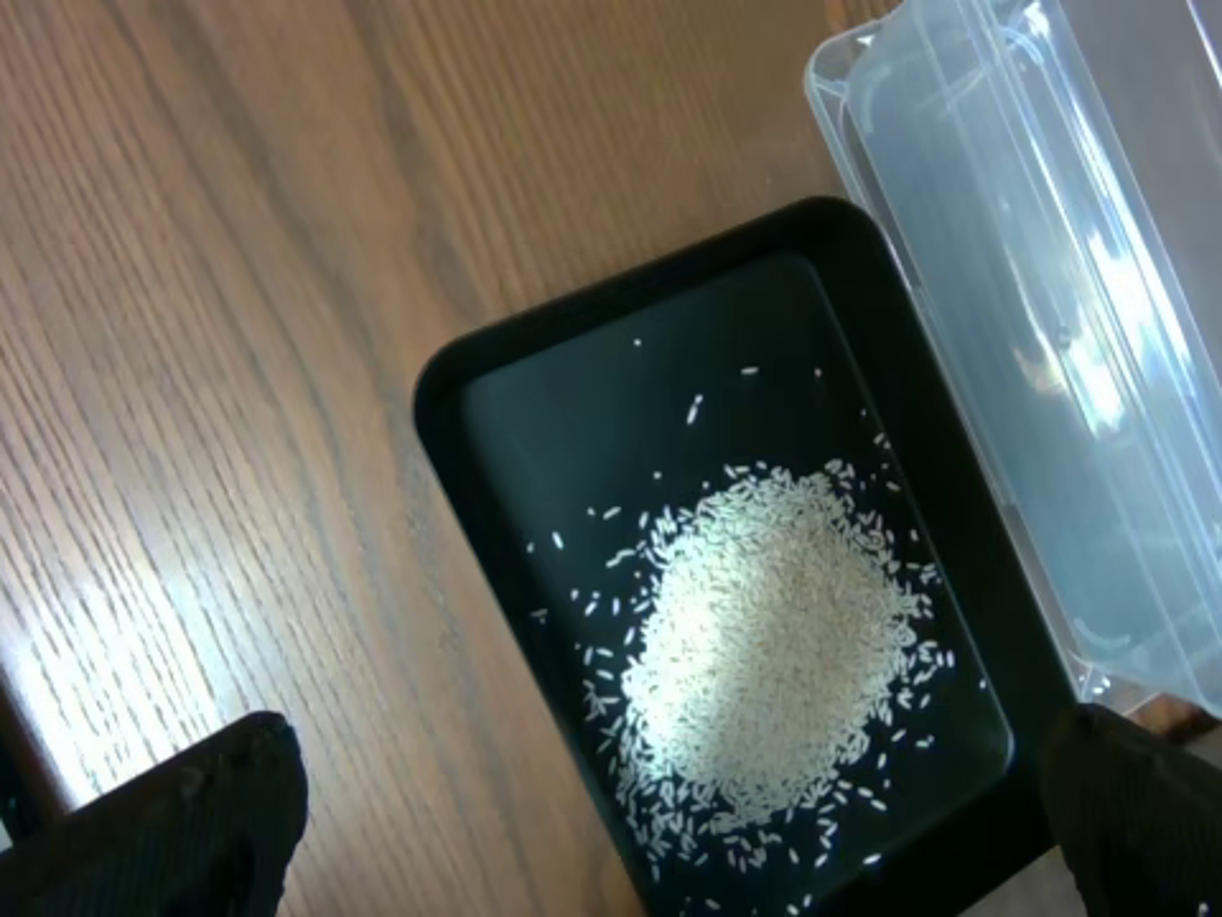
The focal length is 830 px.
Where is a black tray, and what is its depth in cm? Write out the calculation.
Location: (556, 396)
Endpoints: (545, 692), (993, 508)
Size in the image = √((993 - 545)² + (692 - 508)²) = 484 px
Physical size ≈ 18.9 cm
Distance from the camera = focal length · physical size / size in the image = 830 · 18.9 / 484 = 32.4 cm
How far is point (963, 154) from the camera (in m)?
0.299
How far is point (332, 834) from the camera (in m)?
0.287
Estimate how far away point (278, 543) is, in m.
0.285
